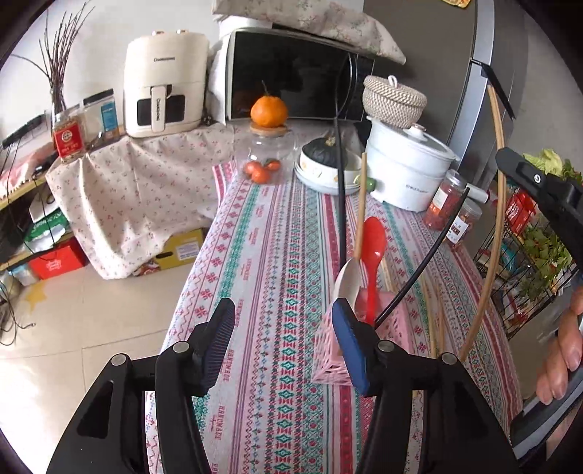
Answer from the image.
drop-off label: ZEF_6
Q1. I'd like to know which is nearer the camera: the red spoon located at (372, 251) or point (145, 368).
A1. Point (145, 368) is in front.

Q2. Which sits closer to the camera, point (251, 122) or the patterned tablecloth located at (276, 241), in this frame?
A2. The patterned tablecloth located at (276, 241) is closer to the camera.

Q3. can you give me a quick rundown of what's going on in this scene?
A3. a black gripper is reaching toward a table covered with a striped floral cloth, where a pink holder has several utensils standing in it. further back there are jars, a white pot, a woven basket and a microwave with a cloth draped over the top. a person's hand is visible at the right edge, near a long wooden stick.

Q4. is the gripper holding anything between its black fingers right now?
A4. no, nothing between them

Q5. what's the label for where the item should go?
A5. ZEF_6

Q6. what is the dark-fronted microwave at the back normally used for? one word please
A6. heating

